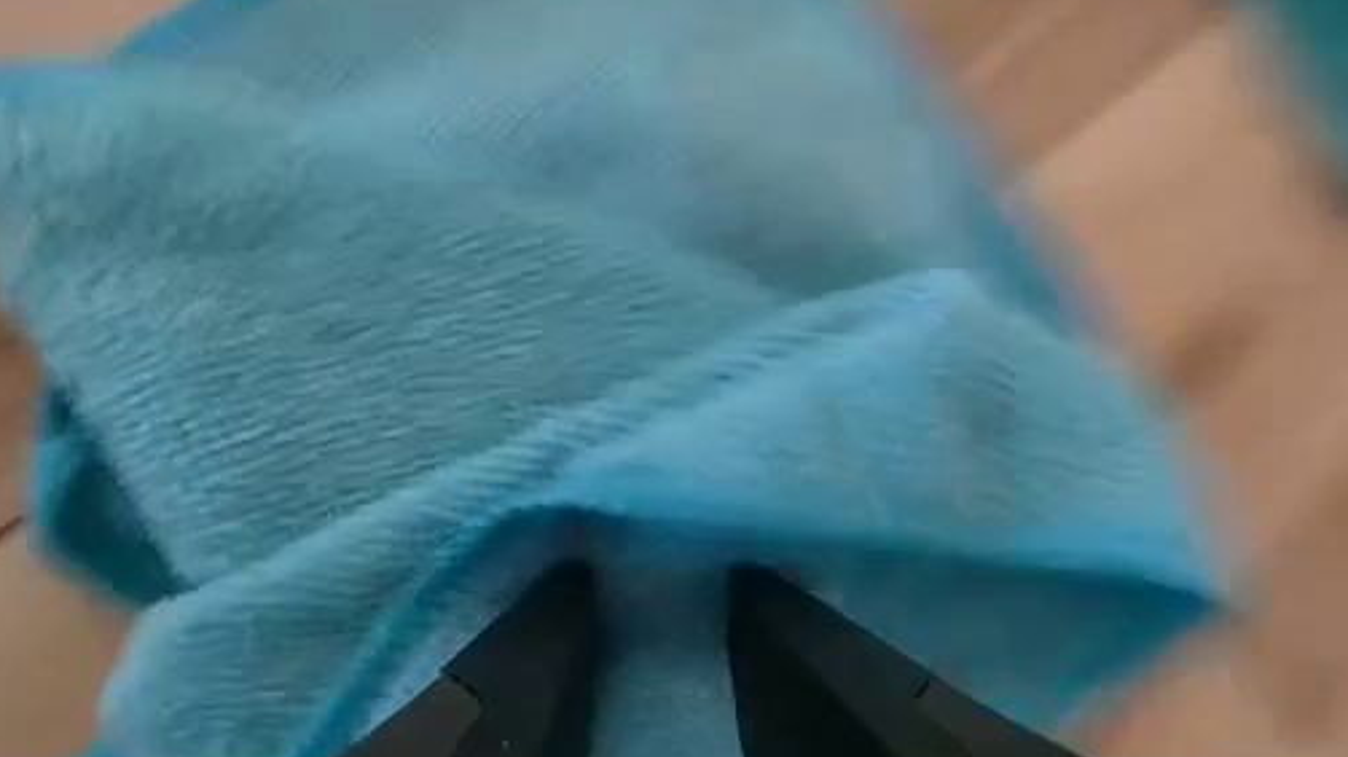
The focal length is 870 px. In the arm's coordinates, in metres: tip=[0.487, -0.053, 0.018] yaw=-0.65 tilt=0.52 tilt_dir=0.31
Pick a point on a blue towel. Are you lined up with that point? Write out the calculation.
Blue towel: at (613, 428)
Spot straight below the gripper: (672, 610)
Gap right in the image ≈ -0.011 m
Gap up in the image ≈ 0.022 m
Image right, in the arm's axes = (cos(yaw), sin(yaw)) = (cos(-0.65), sin(-0.65)) = (0.796, -0.605)
Image up, in the arm's axes = (-sin(yaw), cos(yaw)) = (0.605, 0.796)
Move = gap right × image right + gap up × image up = -0.011 × (0.796, -0.605) + 0.022 × (0.605, 0.796) = (0.005, 0.024) m
Target = tip + move = (0.487, -0.053) + (0.005, 0.024) = (0.492, -0.029) m
Length of the move = √(0.005² + 0.024²) = 0.025 m
Lined up (within 0.02 m)? 0.025 ≥ 0.02, so no
